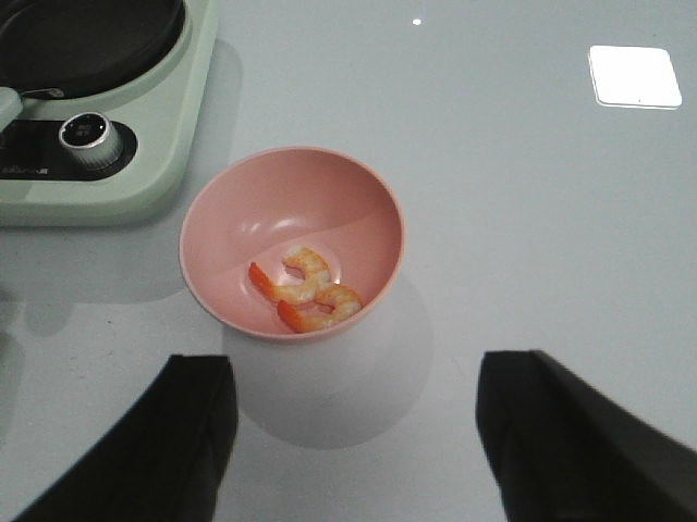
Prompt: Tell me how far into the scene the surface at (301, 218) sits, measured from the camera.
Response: Around 37.5 cm.

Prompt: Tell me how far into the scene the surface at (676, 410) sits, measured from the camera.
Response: Around 32.4 cm.

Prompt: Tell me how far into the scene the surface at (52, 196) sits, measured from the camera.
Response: Around 33.5 cm.

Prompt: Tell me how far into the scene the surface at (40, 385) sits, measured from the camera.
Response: Around 33.8 cm.

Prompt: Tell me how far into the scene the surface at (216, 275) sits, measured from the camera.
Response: Around 33.7 cm.

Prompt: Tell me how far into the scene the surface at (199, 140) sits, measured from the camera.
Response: Around 43.5 cm.

